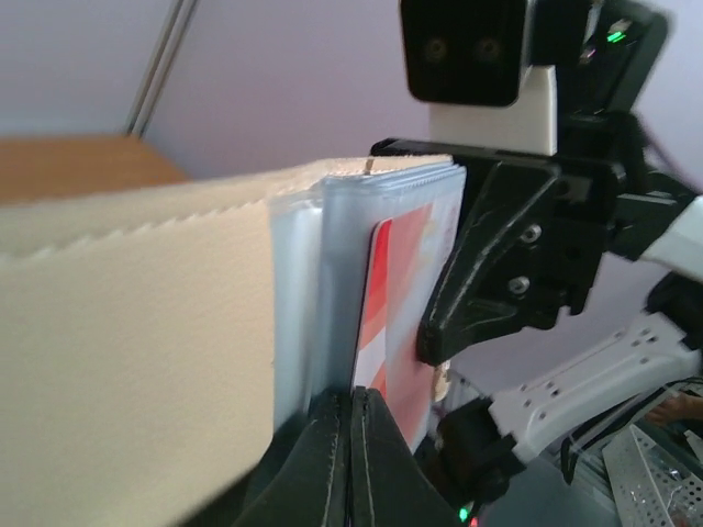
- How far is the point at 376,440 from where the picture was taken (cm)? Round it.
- It's about 7 cm away.
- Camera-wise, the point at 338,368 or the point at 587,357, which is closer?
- The point at 338,368 is nearer the lens.
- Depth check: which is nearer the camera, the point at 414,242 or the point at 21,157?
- The point at 414,242, by the look of it.
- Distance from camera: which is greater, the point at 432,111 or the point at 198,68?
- The point at 198,68, I'd say.
